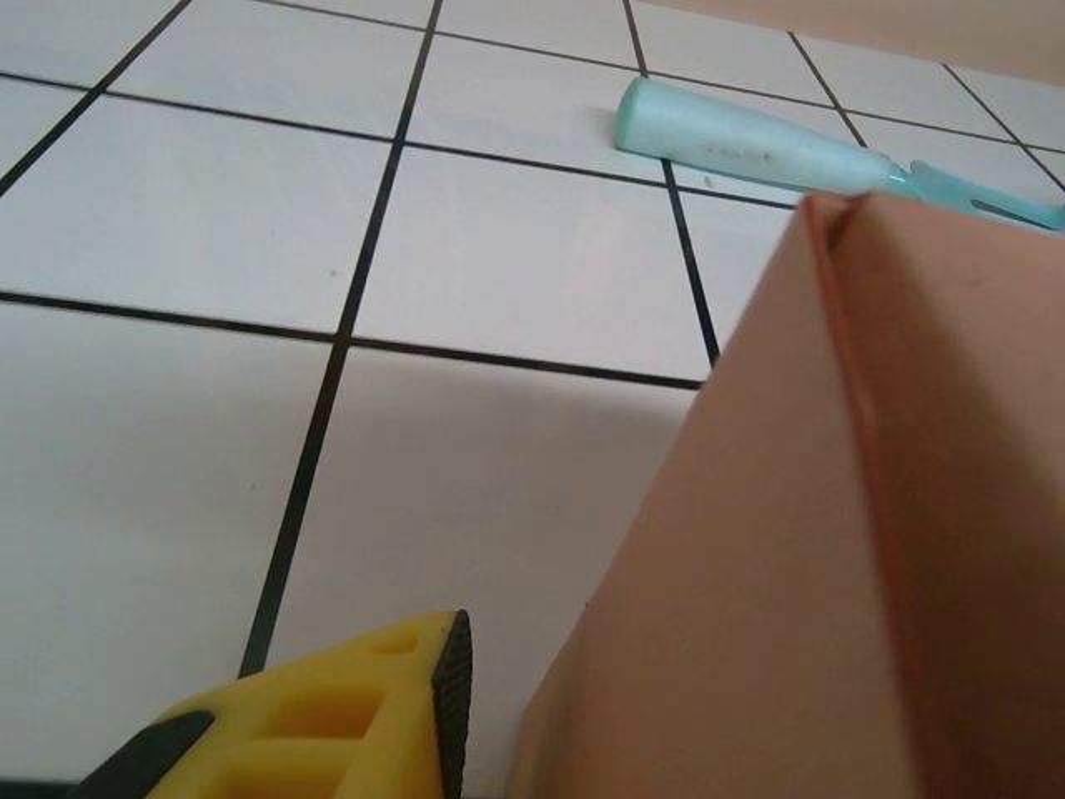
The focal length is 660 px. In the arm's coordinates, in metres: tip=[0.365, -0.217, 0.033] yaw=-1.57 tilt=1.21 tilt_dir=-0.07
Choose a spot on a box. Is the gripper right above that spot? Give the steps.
Box: pixel (799, 583)
Where the gripper would land: (506, 706)
Gap right in the image ≈ 0.009 m
Gap up in the image ≈ -0.015 m (measured in the arm's xy plane; from this camera angle, the point appears above the landing spot)
Image right, in the arm's axes = (cos(yaw), sin(yaw)) = (cos(-1.57), sin(-1.57)) = (0.001, -1.000)
Image up, in the arm's axes = (-sin(yaw), cos(yaw)) = (1.000, 0.001)
Move = gap right × image right + gap up × image up = 0.009 × (0.001, -1.000) + (-0.015) × (1.000, 0.001) = (-0.015, -0.009) m
Target = tip + move = (0.365, -0.217) + (-0.015, -0.009) = (0.350, -0.226) m
Length of the move = √((-0.015)² + (-0.009)²) = 0.017 m
Lined up (within 0.02 m)? 0.017 < 0.02, so yes
